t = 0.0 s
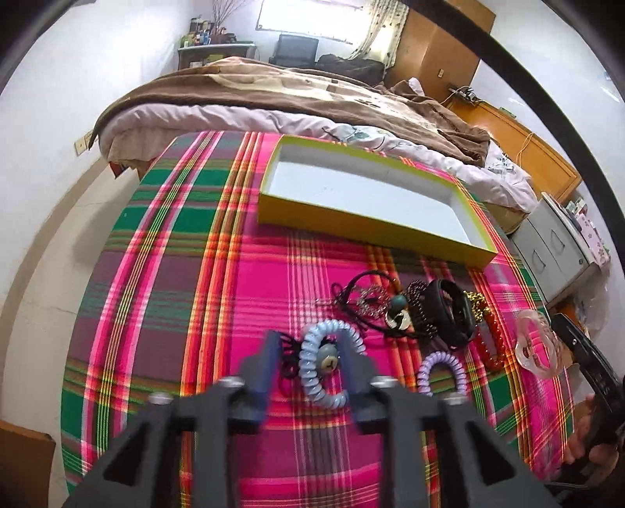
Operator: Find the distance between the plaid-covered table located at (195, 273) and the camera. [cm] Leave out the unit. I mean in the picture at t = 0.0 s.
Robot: 16.9
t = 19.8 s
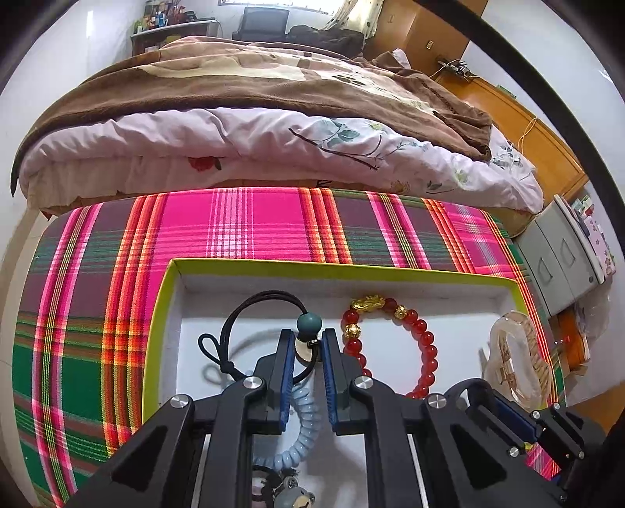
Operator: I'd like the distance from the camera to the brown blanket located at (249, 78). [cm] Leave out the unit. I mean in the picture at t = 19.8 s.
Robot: 46.7
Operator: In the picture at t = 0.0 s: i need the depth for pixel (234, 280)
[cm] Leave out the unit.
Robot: 17.4
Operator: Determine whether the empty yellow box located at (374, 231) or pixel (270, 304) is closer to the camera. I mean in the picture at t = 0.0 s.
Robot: pixel (270, 304)
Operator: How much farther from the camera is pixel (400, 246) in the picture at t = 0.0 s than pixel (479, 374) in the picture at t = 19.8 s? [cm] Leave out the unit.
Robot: 8.2
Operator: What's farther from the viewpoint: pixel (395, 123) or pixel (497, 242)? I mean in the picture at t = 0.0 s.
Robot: pixel (395, 123)
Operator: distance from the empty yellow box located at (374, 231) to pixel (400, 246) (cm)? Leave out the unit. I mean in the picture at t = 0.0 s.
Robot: 3.6
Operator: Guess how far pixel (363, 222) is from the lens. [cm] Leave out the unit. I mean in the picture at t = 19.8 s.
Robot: 19.7
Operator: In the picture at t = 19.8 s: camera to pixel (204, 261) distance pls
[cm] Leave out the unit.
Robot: 11.1
